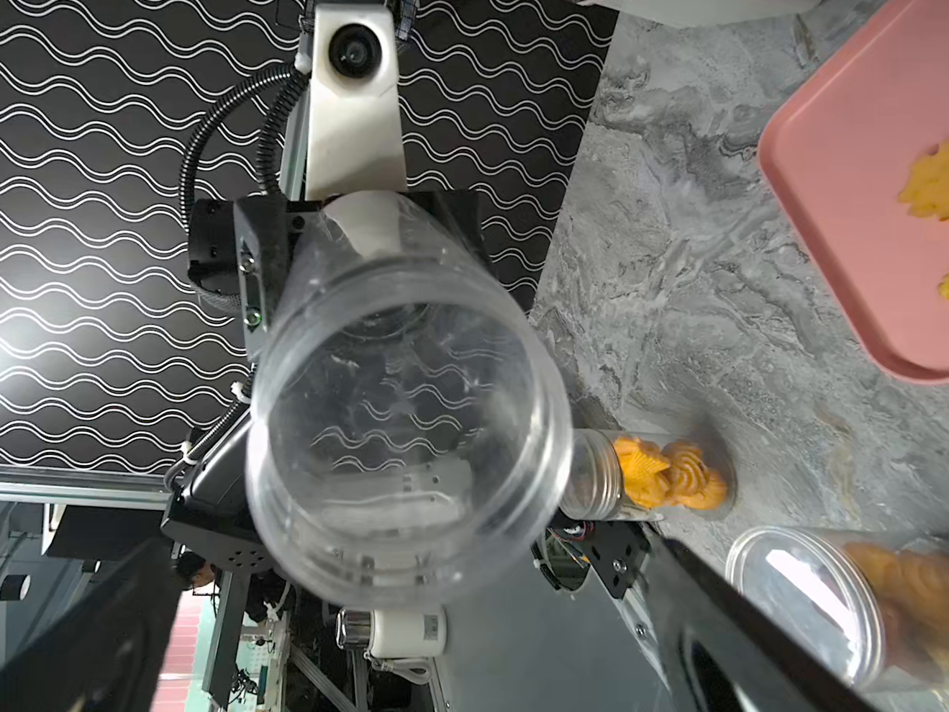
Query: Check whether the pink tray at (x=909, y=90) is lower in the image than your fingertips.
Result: no
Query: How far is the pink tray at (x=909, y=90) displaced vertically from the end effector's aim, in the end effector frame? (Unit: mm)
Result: 60 up
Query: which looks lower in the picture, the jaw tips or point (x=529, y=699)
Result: point (x=529, y=699)
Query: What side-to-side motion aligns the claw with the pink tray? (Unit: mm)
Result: 315 to the right
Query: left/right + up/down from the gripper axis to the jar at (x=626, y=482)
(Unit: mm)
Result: 171 to the right / 218 down
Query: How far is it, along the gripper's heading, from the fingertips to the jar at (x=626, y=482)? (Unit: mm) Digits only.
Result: 231
